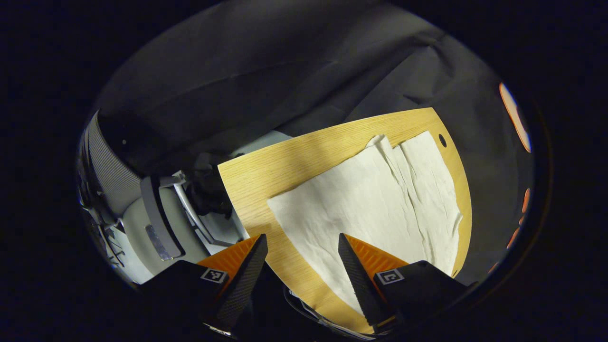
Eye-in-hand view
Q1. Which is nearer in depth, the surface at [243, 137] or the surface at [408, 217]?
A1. The surface at [408, 217]

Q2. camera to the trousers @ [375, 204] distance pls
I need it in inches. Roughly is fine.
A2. 9 inches

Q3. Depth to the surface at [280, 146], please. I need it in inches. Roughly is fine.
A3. 9 inches

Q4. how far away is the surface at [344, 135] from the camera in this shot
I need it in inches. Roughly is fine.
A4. 10 inches

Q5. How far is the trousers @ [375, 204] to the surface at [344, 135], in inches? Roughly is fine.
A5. 6 inches

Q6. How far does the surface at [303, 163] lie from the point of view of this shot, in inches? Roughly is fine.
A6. 9 inches

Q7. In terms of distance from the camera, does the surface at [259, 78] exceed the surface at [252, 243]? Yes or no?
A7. Yes

